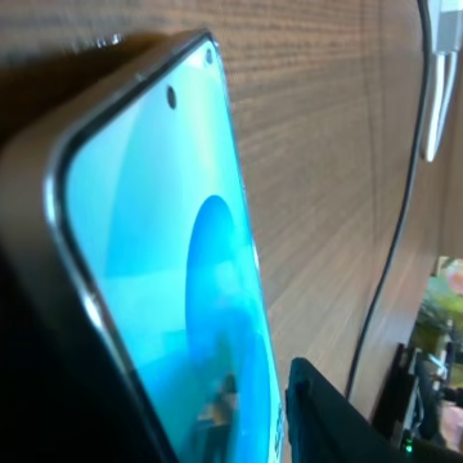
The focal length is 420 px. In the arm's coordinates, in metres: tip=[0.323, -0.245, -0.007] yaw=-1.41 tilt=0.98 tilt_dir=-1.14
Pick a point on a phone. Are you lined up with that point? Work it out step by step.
Phone: pixel (120, 198)
Spot straight below the gripper: (217, 380)
Error right in the image ~ -0.033 m
Error up in the image ~ 0.046 m
Image right, in the arm's axes = (cos(yaw), sin(yaw)) = (cos(-1.41), sin(-1.41)) = (0.160, -0.987)
Image up, in the arm's axes = (-sin(yaw), cos(yaw)) = (0.987, 0.160)
Move = error right * image right + error up * image up = -0.033 * (0.160, -0.987) + 0.046 * (0.987, 0.160) = (0.040, 0.040) m
Goal = tip + move = (0.323, -0.245) + (0.040, 0.040) = (0.363, -0.205) m
Length of the move = sqrt(0.040**2 + 0.040**2) = 0.057 m
Lined up (within 0.02 m)? 0.057 >= 0.02, so no
